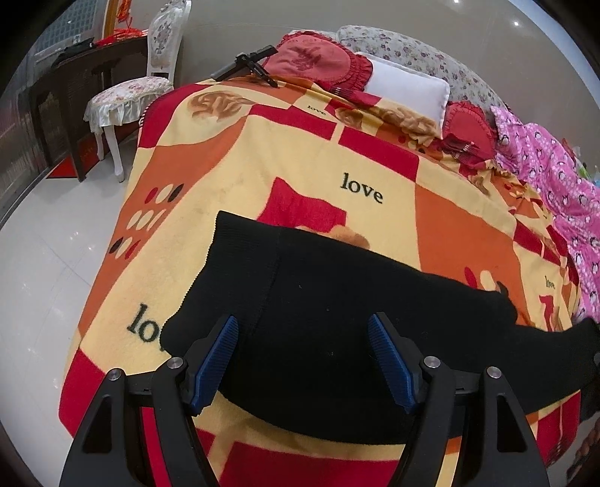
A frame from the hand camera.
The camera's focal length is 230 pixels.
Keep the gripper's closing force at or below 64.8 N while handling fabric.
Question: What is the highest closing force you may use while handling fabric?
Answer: The highest closing force I may use is 64.8 N.

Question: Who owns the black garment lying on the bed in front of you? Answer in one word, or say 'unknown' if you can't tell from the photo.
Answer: Unknown

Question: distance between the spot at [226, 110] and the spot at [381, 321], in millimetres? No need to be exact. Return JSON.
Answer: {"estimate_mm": 449}

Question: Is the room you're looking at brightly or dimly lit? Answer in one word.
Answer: Brightly

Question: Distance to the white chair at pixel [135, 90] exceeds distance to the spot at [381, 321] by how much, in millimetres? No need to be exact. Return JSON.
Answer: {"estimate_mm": 528}

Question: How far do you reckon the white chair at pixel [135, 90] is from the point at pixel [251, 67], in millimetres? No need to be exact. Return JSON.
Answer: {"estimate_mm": 643}

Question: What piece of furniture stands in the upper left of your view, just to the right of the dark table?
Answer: It is a white chair with a floral seat.

